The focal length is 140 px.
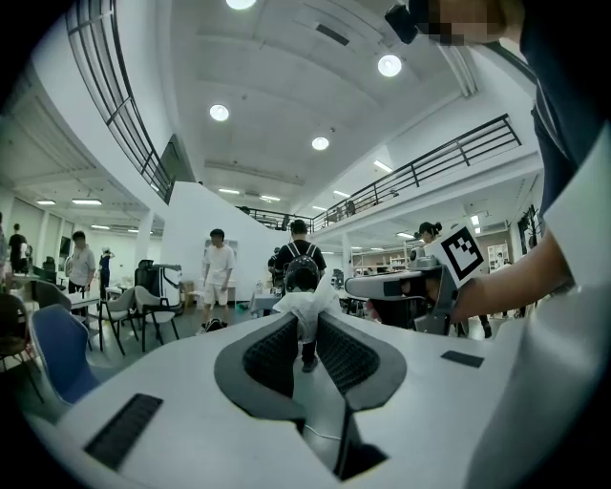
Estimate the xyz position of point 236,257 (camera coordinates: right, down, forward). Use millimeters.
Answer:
(-2340, 513, 4511)

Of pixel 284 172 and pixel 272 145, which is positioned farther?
pixel 284 172

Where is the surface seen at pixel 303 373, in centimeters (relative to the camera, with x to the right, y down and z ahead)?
(-3.9, 153.4, 132.7)

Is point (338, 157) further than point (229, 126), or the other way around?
point (338, 157)

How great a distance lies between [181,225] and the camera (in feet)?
12.461

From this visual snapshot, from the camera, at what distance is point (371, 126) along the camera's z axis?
175.64 inches

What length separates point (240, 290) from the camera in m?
4.391

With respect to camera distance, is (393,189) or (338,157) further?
(338,157)

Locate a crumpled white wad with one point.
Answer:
(307, 308)

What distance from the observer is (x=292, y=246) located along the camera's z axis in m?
1.702

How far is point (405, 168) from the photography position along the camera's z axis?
3746 millimetres

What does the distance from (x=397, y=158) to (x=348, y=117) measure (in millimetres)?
2413

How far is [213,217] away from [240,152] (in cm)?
414.3

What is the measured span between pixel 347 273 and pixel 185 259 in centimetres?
562.7

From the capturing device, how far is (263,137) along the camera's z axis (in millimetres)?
5443

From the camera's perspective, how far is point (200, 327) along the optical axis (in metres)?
2.268

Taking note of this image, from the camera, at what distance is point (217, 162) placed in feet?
21.987

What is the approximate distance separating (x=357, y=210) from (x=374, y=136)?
3.277 metres
